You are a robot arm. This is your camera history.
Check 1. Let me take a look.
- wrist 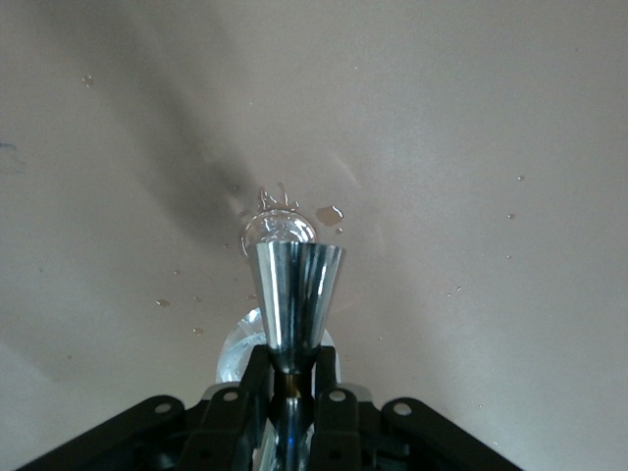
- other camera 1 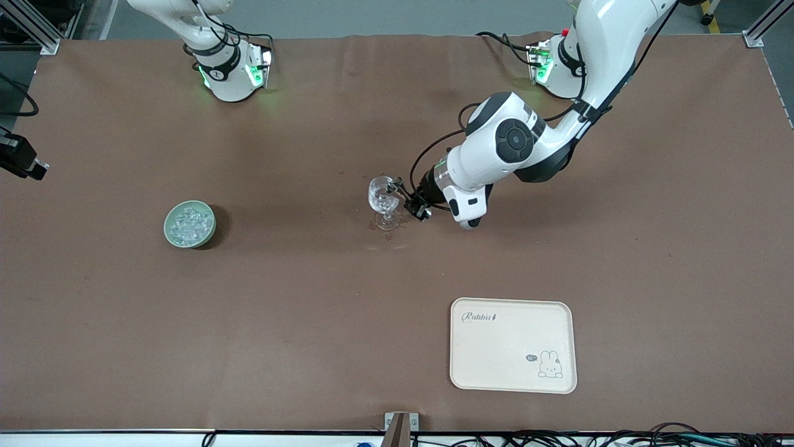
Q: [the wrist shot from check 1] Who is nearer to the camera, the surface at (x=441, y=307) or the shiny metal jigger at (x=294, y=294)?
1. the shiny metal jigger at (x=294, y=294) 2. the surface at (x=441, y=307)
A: 1
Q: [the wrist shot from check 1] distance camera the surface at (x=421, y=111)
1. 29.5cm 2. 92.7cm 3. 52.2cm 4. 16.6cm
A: 1
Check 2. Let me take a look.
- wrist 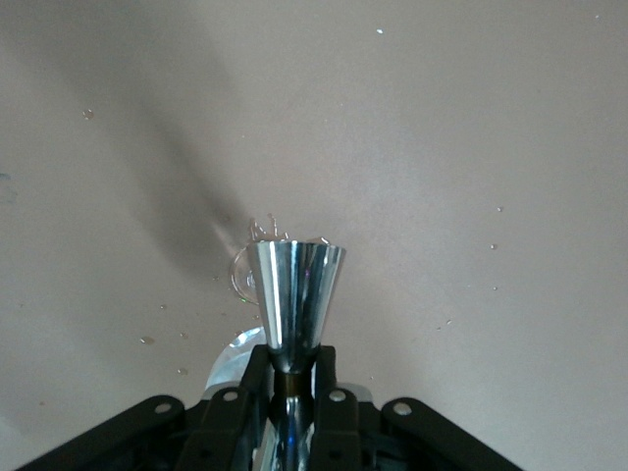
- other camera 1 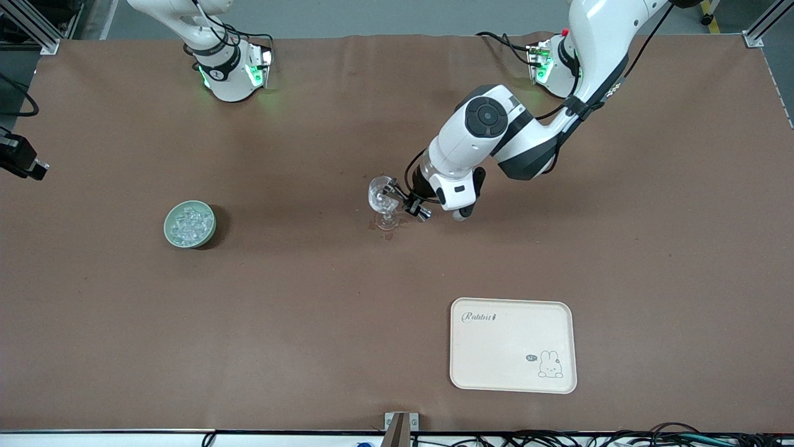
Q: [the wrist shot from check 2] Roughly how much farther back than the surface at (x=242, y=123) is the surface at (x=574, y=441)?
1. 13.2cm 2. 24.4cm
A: 2
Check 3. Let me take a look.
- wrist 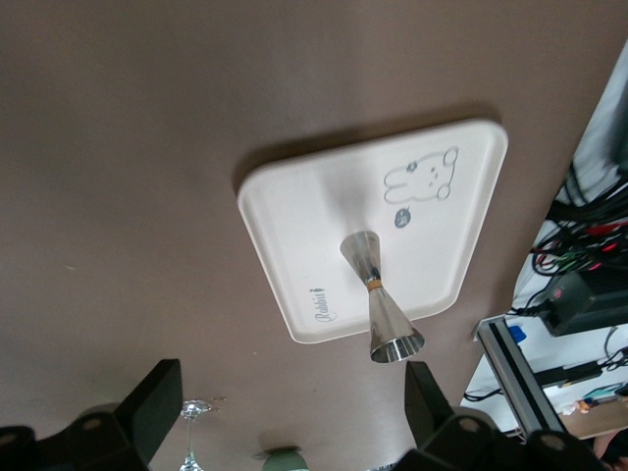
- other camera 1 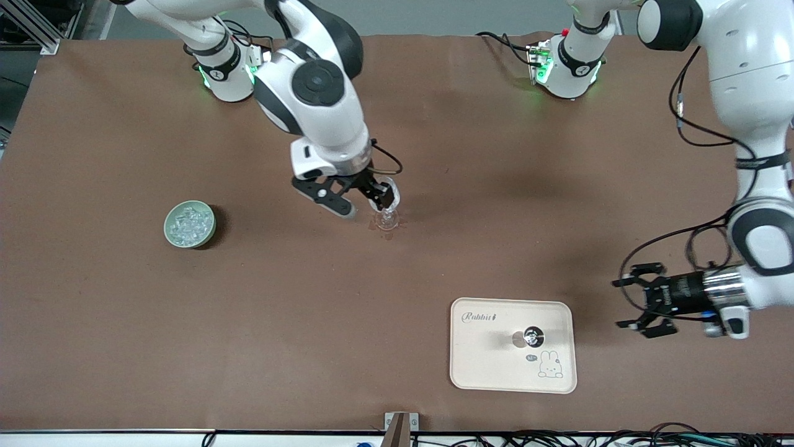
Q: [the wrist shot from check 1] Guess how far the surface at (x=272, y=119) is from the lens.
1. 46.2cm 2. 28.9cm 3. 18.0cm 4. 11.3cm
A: 2
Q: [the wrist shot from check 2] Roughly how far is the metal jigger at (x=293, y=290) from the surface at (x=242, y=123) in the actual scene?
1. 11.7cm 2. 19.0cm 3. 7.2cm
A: 2
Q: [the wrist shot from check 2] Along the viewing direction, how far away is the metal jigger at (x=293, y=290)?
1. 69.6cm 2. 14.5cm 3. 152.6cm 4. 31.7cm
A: 2
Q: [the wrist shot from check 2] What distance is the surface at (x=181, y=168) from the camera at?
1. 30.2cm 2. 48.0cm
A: 1
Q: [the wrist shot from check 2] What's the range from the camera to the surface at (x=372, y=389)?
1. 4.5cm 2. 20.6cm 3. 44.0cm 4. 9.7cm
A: 3
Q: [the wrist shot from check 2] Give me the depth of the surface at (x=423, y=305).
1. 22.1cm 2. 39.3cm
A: 2
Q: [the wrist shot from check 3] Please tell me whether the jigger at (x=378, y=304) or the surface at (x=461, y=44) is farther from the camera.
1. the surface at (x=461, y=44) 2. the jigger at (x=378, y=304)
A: 2
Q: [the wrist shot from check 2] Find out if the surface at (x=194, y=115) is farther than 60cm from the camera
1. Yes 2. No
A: 2
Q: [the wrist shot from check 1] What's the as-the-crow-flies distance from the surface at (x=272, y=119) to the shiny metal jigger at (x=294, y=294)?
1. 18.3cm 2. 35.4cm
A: 1
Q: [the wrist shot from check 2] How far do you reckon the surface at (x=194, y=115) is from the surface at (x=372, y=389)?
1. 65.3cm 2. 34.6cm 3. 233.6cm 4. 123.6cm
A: 2
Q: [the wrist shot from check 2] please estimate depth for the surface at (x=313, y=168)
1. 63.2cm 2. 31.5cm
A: 2
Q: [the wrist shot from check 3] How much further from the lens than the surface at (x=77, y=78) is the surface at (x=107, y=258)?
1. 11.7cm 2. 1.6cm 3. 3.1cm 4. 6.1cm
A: 1
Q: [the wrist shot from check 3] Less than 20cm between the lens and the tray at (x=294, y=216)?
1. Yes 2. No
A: 2
